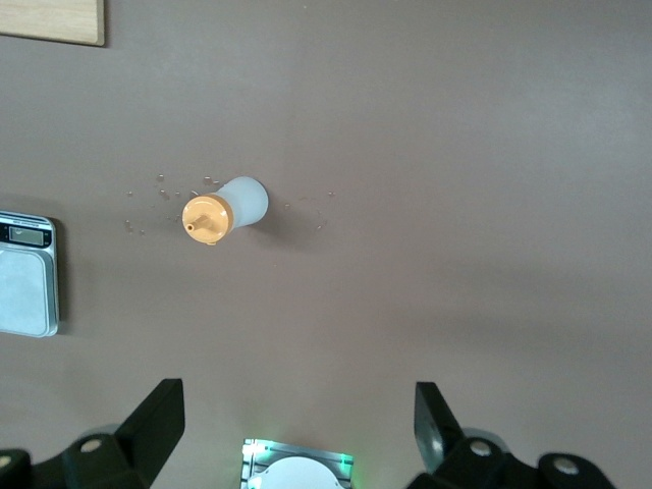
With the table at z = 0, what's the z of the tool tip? 43.8 cm
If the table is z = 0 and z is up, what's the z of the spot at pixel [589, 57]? 0.0 cm
